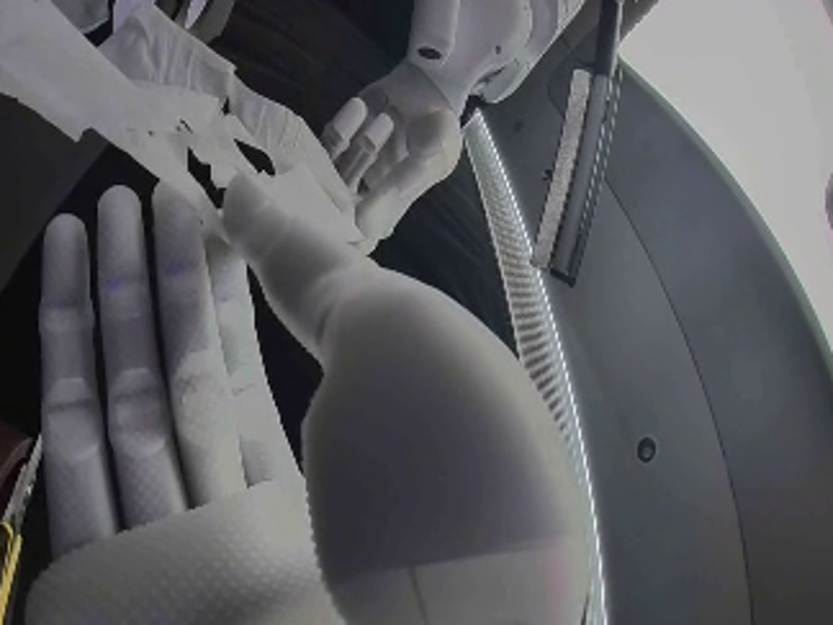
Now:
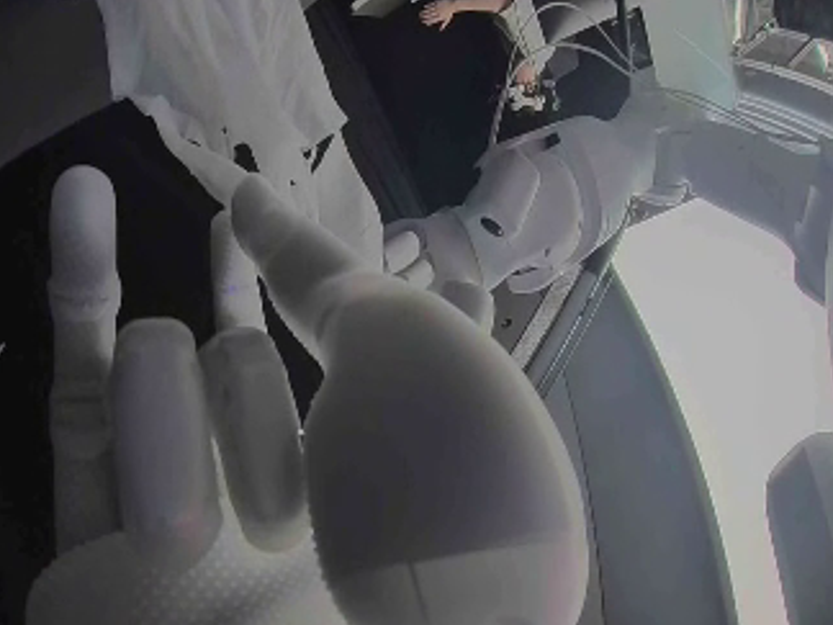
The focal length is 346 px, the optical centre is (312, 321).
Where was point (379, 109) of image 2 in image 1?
[356, 29]
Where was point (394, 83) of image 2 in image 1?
out of view
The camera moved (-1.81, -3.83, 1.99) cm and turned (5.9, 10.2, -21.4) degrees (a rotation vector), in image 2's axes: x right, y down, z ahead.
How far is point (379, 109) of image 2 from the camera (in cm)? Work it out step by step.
Match in image 1: (356, 29)
Lens distortion: too large to triangulate
Estimated depth ≈ 222.0 cm
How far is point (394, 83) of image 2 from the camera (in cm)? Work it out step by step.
Match in image 1: out of view, so can't triangulate
Estimated depth ≈ 221.7 cm
